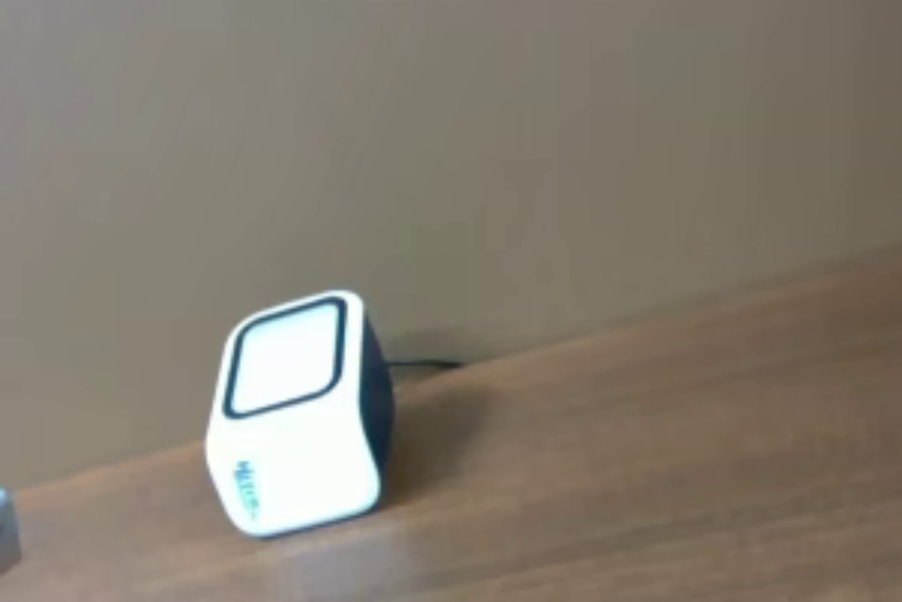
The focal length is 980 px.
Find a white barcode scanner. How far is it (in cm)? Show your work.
Position in the image: (304, 393)
Opposite edges: (207, 437), (390, 392)
Size in the image = √((390 - 207)² + (437 - 392)²) = 188 px
True size ≈ 10.2 cm
Distance = focal length × true size / size in the image = 980 × 10.2 / 188 = 53.2 cm
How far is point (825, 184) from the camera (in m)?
0.58
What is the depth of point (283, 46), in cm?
56.2
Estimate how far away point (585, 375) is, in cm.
58.0
